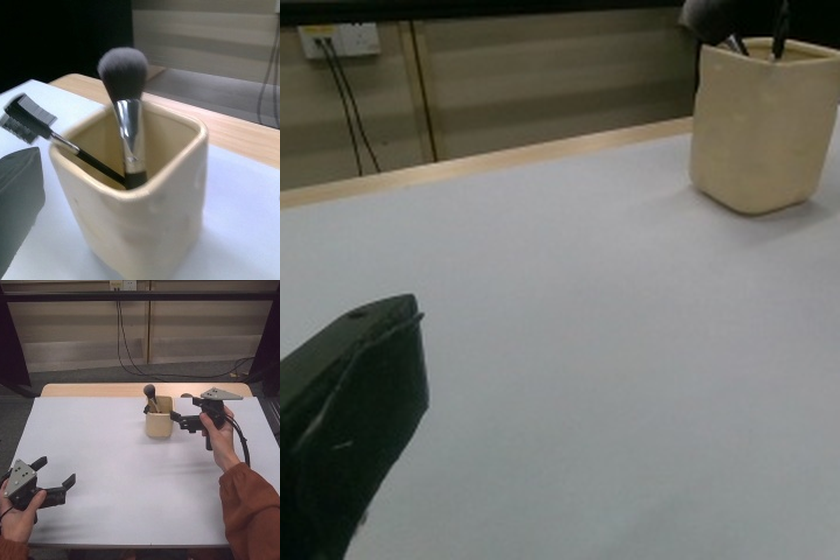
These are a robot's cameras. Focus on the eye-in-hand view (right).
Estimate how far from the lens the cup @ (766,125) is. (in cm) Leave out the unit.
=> 33.1
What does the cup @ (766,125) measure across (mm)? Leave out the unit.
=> 97
